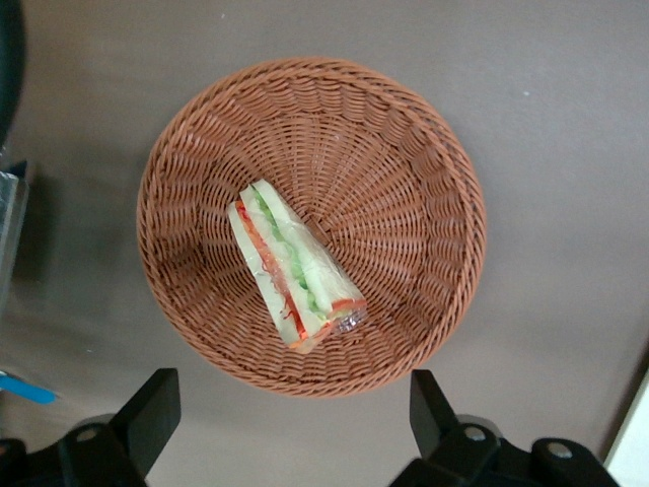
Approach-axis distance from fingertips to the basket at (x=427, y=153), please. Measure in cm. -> About 16.6cm
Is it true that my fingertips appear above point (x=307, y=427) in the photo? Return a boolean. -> True
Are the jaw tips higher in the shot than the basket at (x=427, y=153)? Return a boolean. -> False
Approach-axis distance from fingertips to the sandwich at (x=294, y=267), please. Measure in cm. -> About 13.4cm
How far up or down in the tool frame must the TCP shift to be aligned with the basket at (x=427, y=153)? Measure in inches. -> 4.0in up
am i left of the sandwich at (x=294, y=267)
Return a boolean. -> False
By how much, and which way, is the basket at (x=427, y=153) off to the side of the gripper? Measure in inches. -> 3.6in right
